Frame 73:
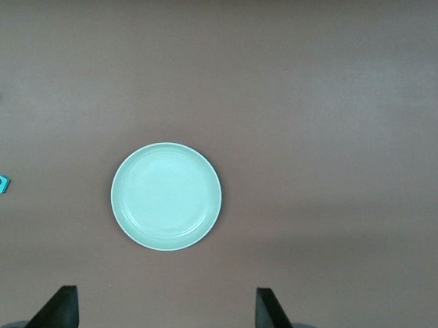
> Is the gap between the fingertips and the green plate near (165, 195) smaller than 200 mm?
nope
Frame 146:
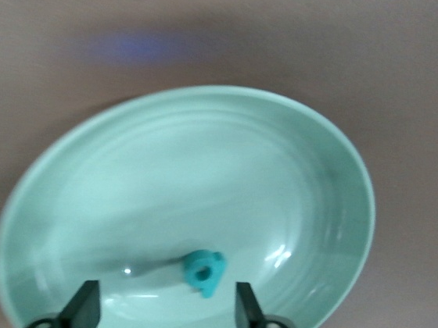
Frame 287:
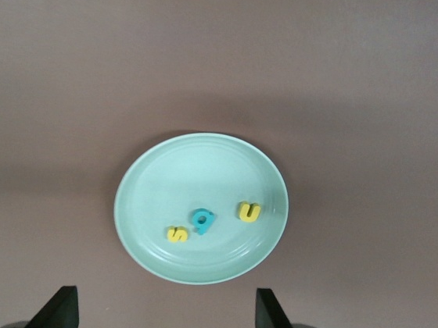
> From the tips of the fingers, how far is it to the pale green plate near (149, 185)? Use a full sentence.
From the fingertips, the distance to the pale green plate near (149, 185) comes to 195 mm.
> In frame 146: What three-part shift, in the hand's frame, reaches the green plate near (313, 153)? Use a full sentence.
Relative to the jaws and in their own frame, the green plate near (313, 153) is 73 mm to the right, 77 mm up and 3 mm back.
